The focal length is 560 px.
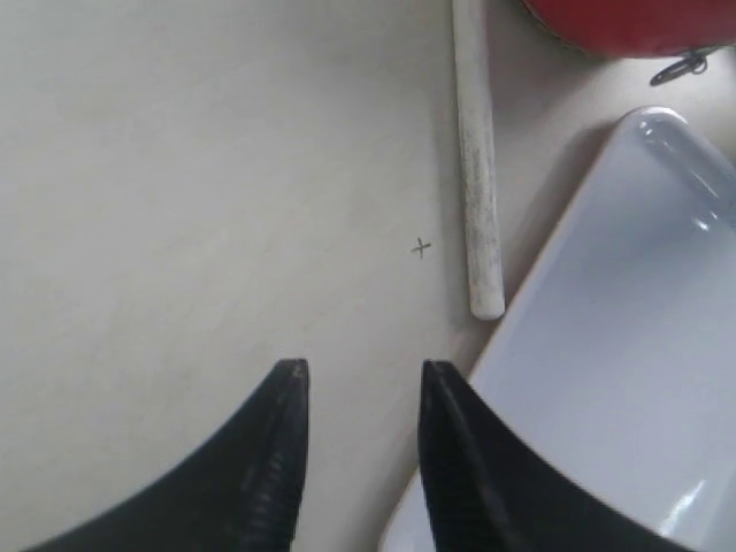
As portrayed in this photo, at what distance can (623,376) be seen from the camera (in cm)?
27.8

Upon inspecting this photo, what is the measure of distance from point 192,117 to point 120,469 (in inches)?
5.08

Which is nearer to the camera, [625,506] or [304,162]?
[304,162]

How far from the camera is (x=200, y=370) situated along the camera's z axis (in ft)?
0.696

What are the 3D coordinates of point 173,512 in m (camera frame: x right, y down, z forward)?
(-0.022, 0.030, 0.064)

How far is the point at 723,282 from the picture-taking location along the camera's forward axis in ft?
0.985

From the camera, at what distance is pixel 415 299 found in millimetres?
241

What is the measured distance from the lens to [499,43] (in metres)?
0.253

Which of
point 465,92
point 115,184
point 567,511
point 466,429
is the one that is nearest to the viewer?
point 567,511

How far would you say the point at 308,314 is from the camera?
0.226 metres

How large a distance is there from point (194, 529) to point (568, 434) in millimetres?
242

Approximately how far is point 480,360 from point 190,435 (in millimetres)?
121

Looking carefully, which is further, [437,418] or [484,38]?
[484,38]

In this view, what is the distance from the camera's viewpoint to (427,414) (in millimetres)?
109

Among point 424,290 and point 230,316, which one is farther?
point 424,290

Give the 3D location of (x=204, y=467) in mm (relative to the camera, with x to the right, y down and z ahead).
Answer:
(-21, 29, 76)

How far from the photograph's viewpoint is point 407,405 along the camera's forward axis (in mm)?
240

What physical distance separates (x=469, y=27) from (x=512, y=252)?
10.0 cm

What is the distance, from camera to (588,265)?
0.270m

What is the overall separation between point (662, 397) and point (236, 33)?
0.859 feet

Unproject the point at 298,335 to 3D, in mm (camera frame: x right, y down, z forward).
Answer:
(-27, 34, 224)

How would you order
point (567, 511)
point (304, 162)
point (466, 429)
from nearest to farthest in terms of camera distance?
point (567, 511), point (466, 429), point (304, 162)

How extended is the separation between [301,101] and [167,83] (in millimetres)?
50
